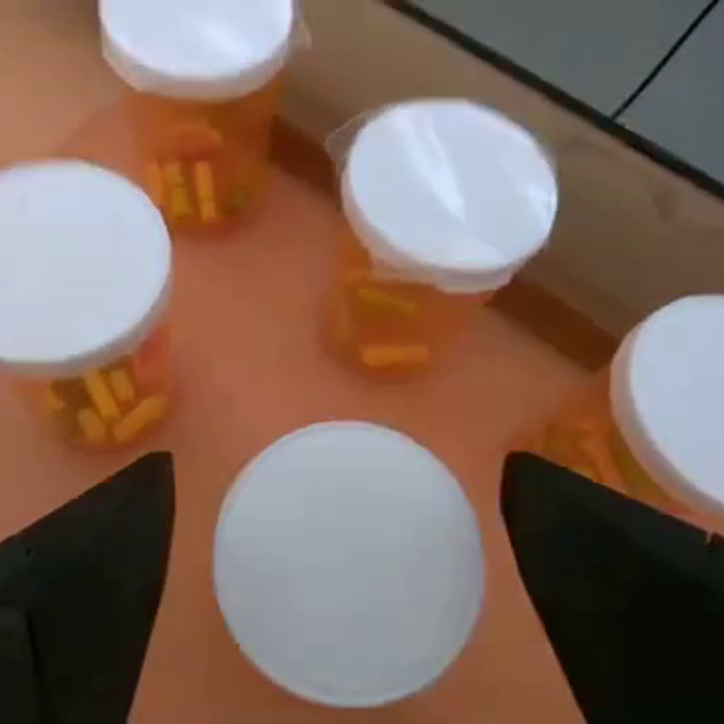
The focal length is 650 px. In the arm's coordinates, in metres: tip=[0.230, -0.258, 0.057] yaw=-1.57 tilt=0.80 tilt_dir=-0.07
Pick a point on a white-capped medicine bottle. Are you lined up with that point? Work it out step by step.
White-capped medicine bottle: at (346, 560)
Where the gripper would land if lowered straight down: (336, 475)
Error right in the image ≈ 0.001 m
Error up in the image ≈ -0.014 m
Image right, in the arm's axes = (cos(yaw), sin(yaw)) = (cos(-1.57), sin(-1.57)) = (0.001, -1.000)
Image up, in the arm's axes = (-sin(yaw), cos(yaw)) = (1.000, 0.001)
Move = error right · image right + error up · image up = 0.001 · (0.001, -1.000) + (-0.014) · (1.000, 0.001) = (-0.014, -0.001) m
New position = tip + move = (0.230, -0.258) + (-0.014, -0.001) = (0.216, -0.259) m
Distance to move = √((-0.014)² + (-0.001)²) = 0.014 m
Lined up (within 0.02 m)? 0.014 < 0.02, so yes
